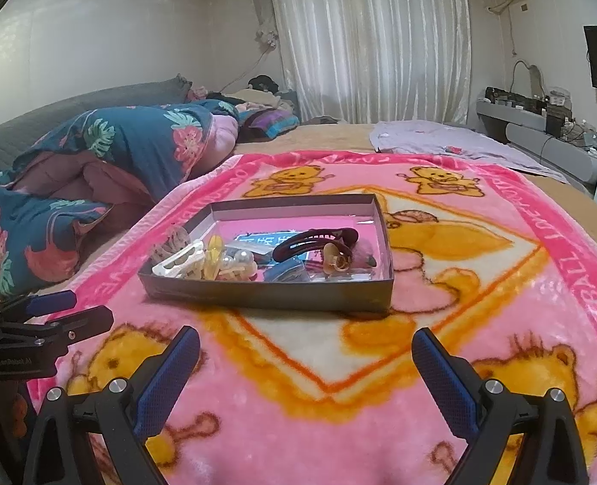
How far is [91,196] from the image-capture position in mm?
553

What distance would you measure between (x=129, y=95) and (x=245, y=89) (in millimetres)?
1232

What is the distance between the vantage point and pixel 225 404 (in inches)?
6.71

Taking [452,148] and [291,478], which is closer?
[291,478]

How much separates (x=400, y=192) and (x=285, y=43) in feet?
8.794

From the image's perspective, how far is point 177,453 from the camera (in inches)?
5.24

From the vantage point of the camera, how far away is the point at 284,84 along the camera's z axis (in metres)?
2.498

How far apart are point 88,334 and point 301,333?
7.18 inches

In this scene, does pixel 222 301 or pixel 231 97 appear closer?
pixel 222 301

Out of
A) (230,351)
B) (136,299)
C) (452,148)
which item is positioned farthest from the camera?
(452,148)

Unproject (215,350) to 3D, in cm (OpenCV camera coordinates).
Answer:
(-7.9, 9.9, 22.2)

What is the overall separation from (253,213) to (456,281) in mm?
348

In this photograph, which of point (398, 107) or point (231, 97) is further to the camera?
point (398, 107)

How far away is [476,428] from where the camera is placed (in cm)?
4.8

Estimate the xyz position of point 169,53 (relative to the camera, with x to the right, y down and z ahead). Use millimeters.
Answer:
(-1178, -1736, 1713)

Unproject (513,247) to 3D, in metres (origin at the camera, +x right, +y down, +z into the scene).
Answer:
(0.322, 0.002, 0.297)

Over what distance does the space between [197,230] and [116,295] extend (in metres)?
0.180

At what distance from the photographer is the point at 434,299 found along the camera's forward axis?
0.247 metres

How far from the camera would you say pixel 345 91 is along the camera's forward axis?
94.24 inches

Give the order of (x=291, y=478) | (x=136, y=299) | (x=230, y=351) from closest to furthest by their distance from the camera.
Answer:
(x=291, y=478)
(x=230, y=351)
(x=136, y=299)

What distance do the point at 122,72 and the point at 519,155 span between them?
96.54 inches

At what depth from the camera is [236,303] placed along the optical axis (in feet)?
0.892

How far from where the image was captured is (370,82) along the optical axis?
2.270 m
